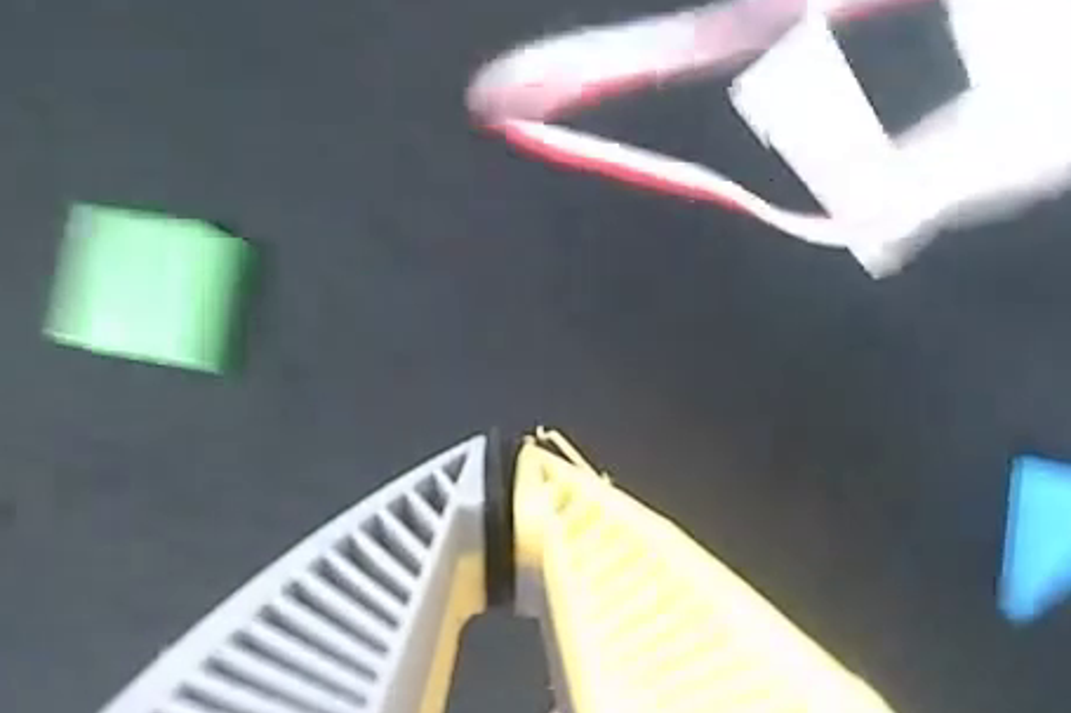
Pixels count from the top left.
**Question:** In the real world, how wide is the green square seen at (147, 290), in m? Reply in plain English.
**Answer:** The green square seen at (147, 290) is approximately 0.051 meters in width.

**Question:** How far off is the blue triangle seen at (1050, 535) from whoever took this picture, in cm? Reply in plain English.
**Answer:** In camera coordinates, the blue triangle seen at (1050, 535) has a depth of 24.7 centimeters.

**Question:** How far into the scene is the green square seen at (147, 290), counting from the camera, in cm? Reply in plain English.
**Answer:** The range from the camera to the green square seen at (147, 290) is 26.8 centimeters.

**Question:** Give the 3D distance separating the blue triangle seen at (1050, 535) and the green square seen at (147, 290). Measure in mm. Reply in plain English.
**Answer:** Measured point to point, the blue triangle seen at (1050, 535) and the green square seen at (147, 290) are 224 millimeters apart.

